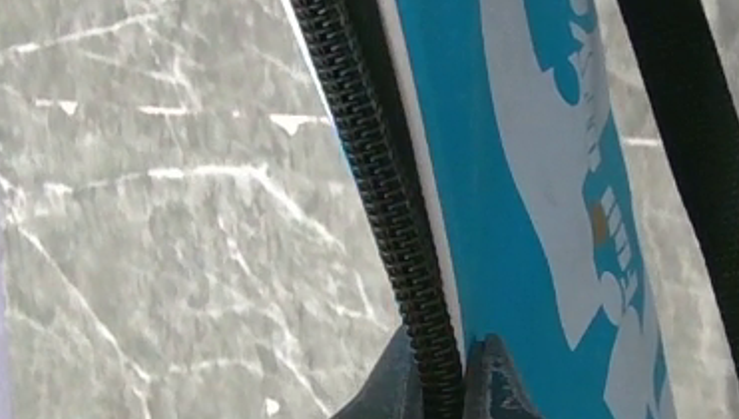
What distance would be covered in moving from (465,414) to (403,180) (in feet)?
0.103

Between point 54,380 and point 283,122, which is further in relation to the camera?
point 54,380

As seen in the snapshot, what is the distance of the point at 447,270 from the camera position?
0.119 m

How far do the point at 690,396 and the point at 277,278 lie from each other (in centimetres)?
25.6

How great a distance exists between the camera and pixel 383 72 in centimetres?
11.4

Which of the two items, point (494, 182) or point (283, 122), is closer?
point (494, 182)

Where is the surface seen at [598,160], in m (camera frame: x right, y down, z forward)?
(0.053, -0.011, 0.193)

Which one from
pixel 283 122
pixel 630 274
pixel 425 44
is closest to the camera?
pixel 425 44

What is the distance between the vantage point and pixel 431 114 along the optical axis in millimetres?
125

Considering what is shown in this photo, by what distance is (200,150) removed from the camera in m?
0.560

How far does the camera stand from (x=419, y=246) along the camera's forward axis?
11.6 centimetres

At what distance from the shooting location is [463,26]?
139 mm

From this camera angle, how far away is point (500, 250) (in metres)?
0.145

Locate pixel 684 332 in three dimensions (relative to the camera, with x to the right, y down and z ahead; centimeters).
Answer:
(14.9, 5.8, 38.8)

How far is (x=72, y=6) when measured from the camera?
614 mm

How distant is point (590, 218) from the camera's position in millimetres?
184

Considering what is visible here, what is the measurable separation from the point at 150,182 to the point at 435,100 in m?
0.486

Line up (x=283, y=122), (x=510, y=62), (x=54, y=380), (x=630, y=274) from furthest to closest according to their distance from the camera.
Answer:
1. (x=54, y=380)
2. (x=283, y=122)
3. (x=630, y=274)
4. (x=510, y=62)

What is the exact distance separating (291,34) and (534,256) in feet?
1.228

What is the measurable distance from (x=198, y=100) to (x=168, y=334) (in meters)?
0.159

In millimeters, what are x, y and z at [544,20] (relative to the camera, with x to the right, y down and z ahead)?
(36, -38, 171)

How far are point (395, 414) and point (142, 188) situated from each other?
516 mm

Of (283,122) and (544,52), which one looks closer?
(544,52)
